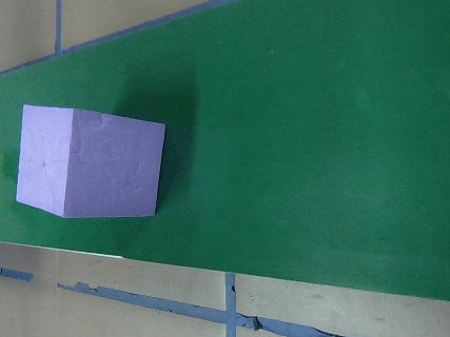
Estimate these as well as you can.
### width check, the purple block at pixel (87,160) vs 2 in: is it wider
yes

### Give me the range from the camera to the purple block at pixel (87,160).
approximately 268 mm

